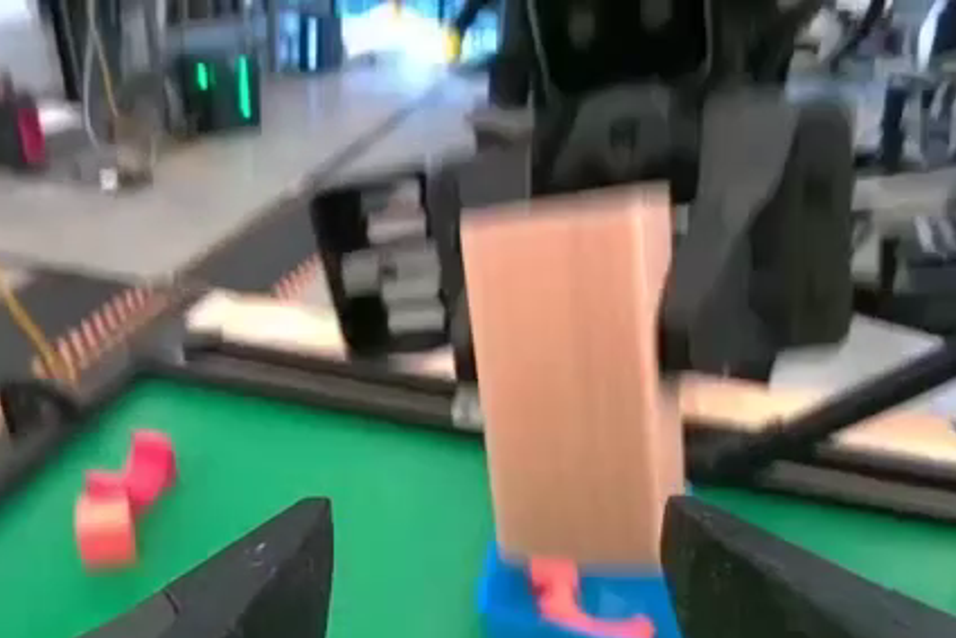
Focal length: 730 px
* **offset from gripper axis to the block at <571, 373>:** 1.3 cm to the right / 2.0 cm up
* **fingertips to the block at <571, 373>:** 3.1 cm
